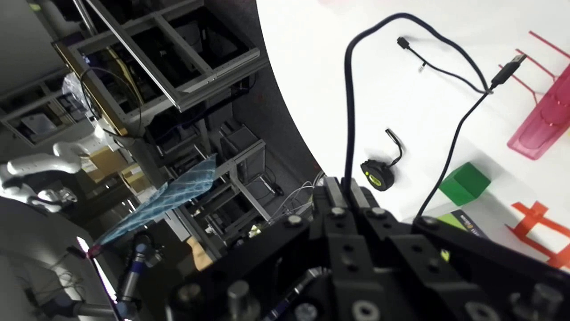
Are the camera and the green cube @ <464, 184> separated by more than 430 mm? Yes or no?
=> yes
Relative to the camera, is point <520, 167> nearer than the unreadable yellow label @ <375, 179>? Yes or no?
=> yes
Judging by depth only, is point <443, 190> nearer to the viewer than point <544, 38>? Yes or no?
=> no
Say the depth of point <493, 224>. (Unit: mm) Number only.
=> 614
